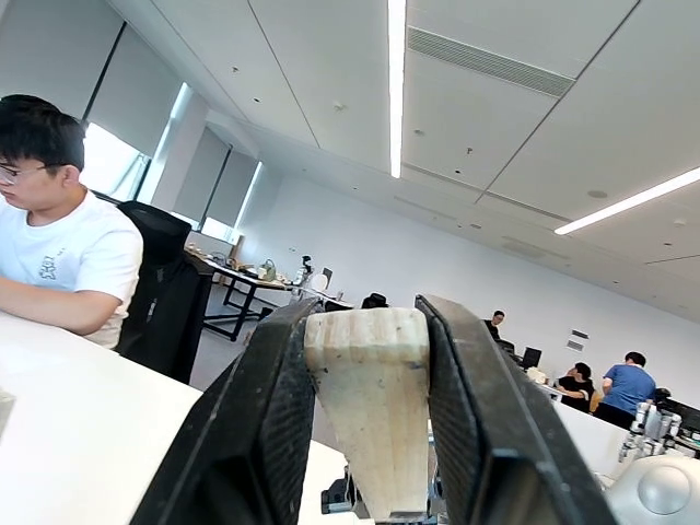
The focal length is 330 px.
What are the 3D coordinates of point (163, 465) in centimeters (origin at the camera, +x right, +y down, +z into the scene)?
(-3.1, 2.8, 5.2)

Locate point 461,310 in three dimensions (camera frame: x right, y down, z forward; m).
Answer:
(0.024, 0.006, 0.079)

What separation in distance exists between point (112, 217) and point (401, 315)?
3.697 ft

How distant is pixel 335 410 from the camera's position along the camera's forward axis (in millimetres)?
93

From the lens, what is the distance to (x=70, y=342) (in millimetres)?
762

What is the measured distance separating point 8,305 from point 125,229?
12.37 inches

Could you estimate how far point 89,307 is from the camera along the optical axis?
834 millimetres

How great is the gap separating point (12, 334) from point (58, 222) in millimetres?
321

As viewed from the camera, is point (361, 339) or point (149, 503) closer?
point (149, 503)

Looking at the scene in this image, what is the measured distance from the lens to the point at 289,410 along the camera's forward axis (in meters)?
0.07

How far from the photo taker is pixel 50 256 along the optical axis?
0.86 metres

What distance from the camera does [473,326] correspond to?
0.239 feet

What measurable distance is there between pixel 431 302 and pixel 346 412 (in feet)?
0.13

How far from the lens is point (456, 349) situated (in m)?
0.07

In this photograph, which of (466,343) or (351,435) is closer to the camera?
(466,343)

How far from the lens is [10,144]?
0.75 m

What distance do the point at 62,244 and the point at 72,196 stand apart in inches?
5.07

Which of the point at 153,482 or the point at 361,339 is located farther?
the point at 361,339

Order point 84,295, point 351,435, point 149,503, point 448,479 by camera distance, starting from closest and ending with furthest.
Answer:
point 149,503
point 448,479
point 351,435
point 84,295

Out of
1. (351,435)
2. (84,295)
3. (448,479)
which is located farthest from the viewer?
(84,295)

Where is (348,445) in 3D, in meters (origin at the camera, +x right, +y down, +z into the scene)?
(-0.004, 0.051, 0.104)

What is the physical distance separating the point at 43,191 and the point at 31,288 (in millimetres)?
238

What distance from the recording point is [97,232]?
900 millimetres
